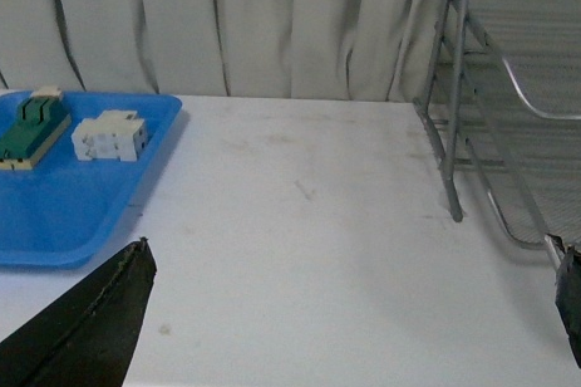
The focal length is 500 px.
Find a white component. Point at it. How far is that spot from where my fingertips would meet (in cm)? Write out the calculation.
Where the fingertips would meet: pixel (347, 246), depth ≈ 10.2 cm
White component: pixel (116, 133), depth ≈ 57.6 cm
Ahead = object depth − fingertip depth = 57.6 − 10.2 = 47.4 cm
Right of the fingertips ≈ -22.4 cm
Down from the fingertips ≈ -2.9 cm
Total distance = √(ahead² + right² + down²) = √(47.4² + (-22.4)² + (-2.9)²) = 52.5 cm
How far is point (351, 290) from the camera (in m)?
0.437
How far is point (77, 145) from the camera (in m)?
0.585
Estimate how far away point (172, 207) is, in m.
0.531
